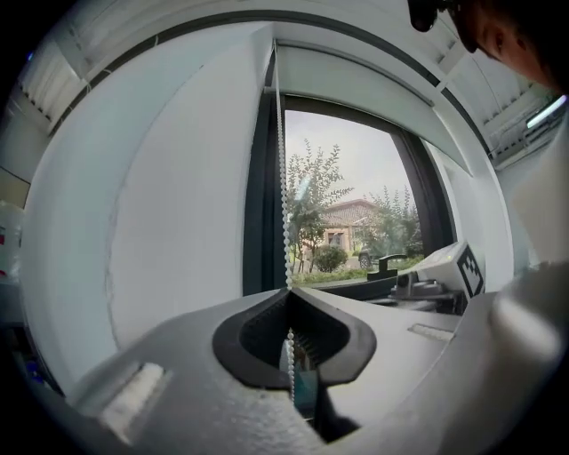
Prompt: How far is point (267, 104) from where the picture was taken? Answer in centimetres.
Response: about 33.5 centimeters

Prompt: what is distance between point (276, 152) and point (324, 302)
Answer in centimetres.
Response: about 36.1 centimeters

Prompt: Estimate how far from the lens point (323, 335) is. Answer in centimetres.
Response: about 6.8 centimeters

